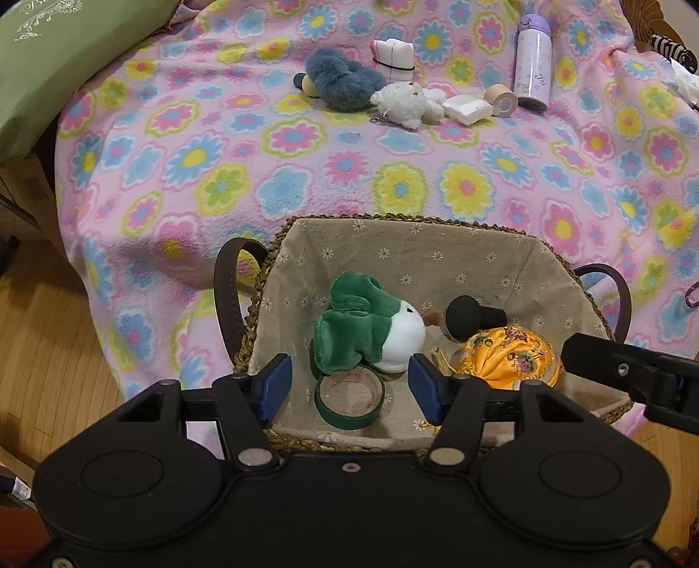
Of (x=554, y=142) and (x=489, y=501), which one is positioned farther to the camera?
(x=554, y=142)

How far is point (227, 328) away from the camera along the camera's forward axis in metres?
0.153

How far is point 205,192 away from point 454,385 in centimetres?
25.9

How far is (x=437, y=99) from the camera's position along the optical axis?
1.154 ft

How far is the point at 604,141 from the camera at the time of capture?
339 mm

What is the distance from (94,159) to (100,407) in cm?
69.0

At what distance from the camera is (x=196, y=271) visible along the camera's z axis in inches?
10.32

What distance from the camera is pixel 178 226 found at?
0.811 ft

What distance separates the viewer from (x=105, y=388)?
0.664 meters

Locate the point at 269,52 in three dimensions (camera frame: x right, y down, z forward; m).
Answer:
(-0.129, -0.360, 0.398)

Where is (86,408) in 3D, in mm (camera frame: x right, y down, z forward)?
(-734, 341, 621)

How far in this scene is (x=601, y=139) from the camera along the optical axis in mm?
343

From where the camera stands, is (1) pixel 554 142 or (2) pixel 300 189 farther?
(1) pixel 554 142

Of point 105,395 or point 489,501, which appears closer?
point 489,501

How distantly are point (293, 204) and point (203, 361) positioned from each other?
0.148 m

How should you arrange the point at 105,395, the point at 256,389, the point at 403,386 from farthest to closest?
the point at 105,395 → the point at 403,386 → the point at 256,389

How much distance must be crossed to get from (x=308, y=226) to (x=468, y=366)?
161 millimetres

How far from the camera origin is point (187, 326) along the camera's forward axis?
273 millimetres

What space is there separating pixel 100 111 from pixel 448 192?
44.6 cm

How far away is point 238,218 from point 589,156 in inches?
18.94

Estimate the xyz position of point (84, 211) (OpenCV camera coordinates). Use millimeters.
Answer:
(-286, -79, 252)

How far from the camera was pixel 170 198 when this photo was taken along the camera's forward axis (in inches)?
10.20

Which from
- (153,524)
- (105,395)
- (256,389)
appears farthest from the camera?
(105,395)
